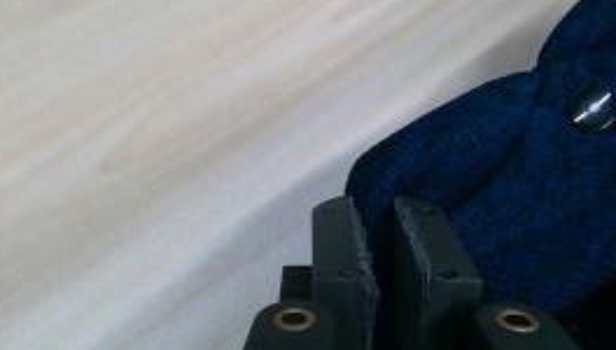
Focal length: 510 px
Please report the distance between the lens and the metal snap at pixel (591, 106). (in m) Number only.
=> 0.113
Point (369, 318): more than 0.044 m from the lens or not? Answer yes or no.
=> Yes.
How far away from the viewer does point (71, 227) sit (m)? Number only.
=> 0.148
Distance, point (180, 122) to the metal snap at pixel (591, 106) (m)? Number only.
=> 0.120
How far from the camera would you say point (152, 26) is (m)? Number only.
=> 0.189
